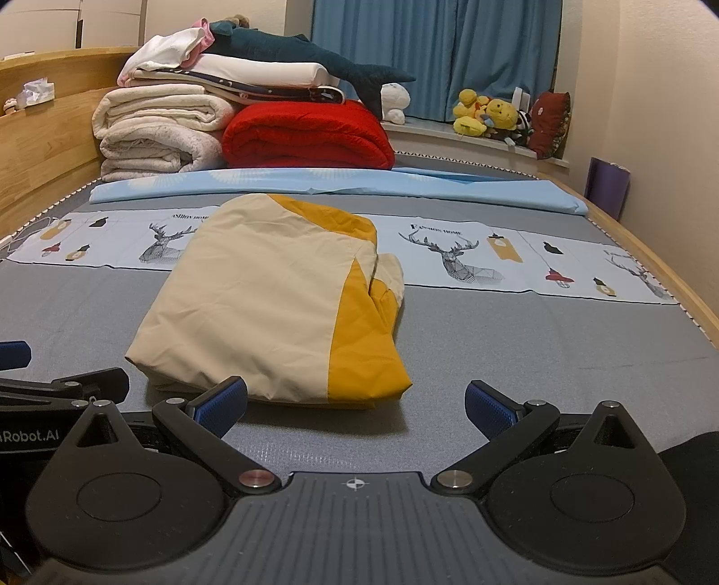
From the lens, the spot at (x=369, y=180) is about 1009 mm away.
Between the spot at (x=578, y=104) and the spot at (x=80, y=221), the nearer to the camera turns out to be the spot at (x=80, y=221).
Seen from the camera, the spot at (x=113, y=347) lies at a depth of 391 mm.
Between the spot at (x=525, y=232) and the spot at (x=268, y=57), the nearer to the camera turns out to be the spot at (x=525, y=232).
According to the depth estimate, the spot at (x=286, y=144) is 1003 mm from the camera.
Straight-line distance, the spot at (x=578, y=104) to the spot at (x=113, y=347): 2006 mm.
